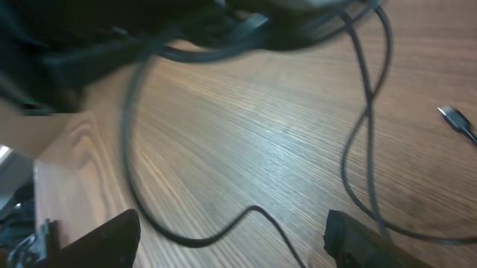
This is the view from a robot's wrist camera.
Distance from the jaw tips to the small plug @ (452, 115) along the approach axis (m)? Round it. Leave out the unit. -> 0.11
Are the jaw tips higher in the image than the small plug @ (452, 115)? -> no
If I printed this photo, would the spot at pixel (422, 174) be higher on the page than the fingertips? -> yes
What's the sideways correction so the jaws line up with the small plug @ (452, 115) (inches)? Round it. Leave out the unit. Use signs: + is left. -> -7
